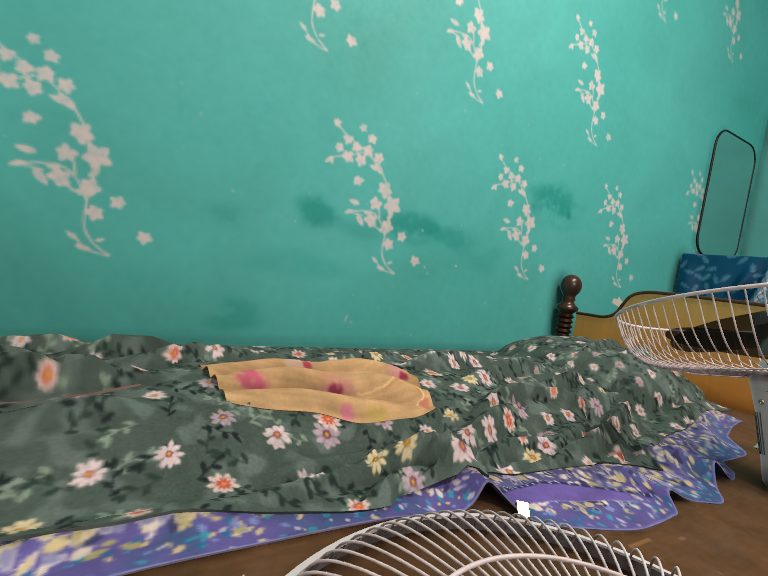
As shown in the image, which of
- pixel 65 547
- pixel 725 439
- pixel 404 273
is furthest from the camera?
pixel 404 273

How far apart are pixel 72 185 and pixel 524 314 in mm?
1334

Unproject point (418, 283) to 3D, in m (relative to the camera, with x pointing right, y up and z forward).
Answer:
(0.105, 0.014, 1.189)

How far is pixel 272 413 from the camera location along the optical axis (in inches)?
19.16

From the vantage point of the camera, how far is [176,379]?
51.1cm

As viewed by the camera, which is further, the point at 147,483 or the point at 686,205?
the point at 686,205

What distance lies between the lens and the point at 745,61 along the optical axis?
6.192ft

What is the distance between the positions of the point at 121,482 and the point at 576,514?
47.2 cm

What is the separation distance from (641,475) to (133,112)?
110.5 centimetres

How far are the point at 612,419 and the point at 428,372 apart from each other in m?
0.326

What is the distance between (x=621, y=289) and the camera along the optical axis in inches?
65.52

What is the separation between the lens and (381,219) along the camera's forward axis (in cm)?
110.4

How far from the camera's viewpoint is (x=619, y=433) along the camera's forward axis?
0.666 metres

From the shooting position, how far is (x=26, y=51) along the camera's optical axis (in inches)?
28.58

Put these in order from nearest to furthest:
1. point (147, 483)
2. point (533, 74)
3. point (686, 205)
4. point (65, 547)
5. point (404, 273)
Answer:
point (65, 547) < point (147, 483) < point (404, 273) < point (533, 74) < point (686, 205)

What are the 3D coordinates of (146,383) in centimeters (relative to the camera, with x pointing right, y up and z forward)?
(-29.7, -12.0, 48.8)

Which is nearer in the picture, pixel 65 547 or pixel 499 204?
pixel 65 547

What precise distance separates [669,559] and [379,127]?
102.5 centimetres

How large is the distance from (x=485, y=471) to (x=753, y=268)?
179.3 centimetres

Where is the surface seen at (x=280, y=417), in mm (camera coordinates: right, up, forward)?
(-129, -161, 485)

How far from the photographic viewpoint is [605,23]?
1415 mm

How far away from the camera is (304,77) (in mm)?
959

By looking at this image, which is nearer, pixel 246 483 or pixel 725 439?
pixel 246 483
